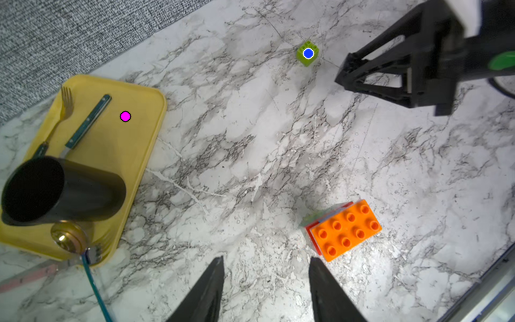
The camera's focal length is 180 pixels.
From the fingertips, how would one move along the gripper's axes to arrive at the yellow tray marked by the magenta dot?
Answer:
Left: 25.4 centimeters, up: 1.1 centimeters and forward: 26.9 centimeters.
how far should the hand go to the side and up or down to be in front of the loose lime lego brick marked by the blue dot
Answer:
Right: 8.5 centimeters and up: 10.9 centimeters.
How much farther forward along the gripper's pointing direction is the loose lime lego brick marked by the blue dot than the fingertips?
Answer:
Approximately 32.9 centimeters.
